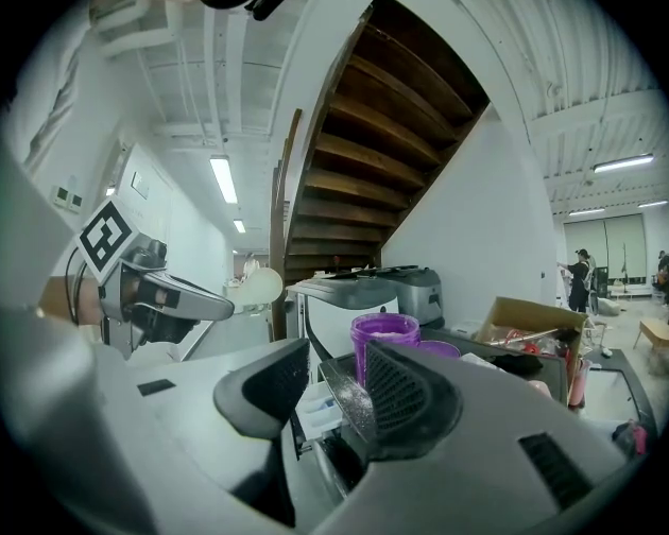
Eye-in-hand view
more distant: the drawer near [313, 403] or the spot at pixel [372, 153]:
the spot at pixel [372, 153]
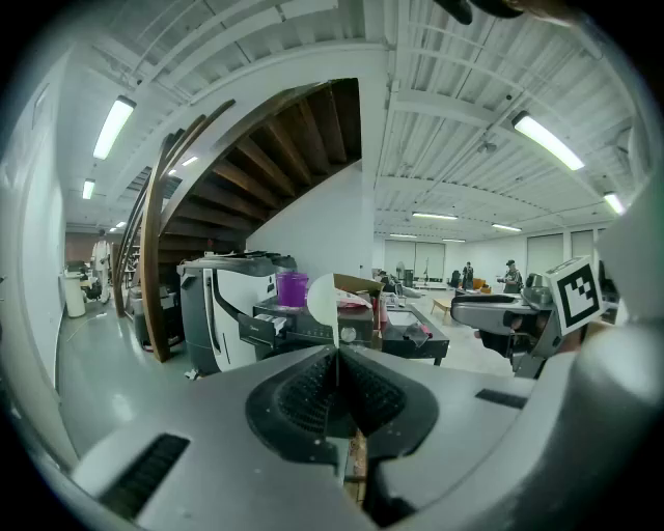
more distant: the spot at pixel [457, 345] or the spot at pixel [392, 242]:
the spot at pixel [392, 242]
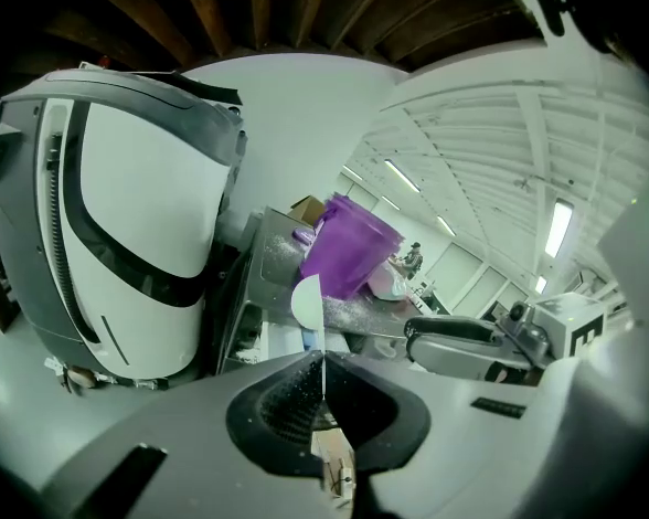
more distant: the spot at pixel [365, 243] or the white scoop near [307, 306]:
the spot at pixel [365, 243]
